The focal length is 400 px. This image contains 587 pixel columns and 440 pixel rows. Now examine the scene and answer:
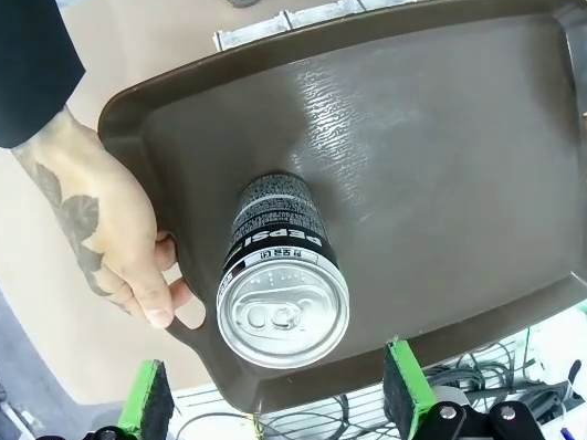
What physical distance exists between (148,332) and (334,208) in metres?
0.411

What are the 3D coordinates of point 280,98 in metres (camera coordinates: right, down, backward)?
(-0.008, -0.078, -0.251)

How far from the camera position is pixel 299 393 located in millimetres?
345

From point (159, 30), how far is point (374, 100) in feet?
1.012

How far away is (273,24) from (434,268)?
0.317 metres

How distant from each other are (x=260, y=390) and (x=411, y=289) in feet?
0.556

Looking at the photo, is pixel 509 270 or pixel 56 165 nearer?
pixel 56 165

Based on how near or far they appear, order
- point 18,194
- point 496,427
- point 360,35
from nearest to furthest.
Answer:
point 496,427
point 360,35
point 18,194

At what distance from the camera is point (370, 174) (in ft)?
0.911

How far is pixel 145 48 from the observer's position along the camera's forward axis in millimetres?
430

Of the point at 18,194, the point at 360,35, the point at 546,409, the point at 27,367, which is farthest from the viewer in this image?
the point at 27,367

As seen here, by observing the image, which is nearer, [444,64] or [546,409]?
[444,64]

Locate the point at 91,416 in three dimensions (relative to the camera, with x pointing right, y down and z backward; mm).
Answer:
(-1077, 1035, -1766)

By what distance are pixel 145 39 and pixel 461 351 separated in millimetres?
478

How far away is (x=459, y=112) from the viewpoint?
0.859 ft

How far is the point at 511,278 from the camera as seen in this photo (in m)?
0.327

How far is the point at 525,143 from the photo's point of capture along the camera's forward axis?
0.273 m

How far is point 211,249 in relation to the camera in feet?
0.952

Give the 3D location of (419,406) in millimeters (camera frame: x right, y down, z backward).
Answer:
(36, 52, -101)

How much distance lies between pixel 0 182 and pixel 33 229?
8.7 centimetres

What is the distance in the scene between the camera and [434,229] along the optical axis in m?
0.300

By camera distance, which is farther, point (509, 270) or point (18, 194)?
point (18, 194)

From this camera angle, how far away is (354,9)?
41.9 cm
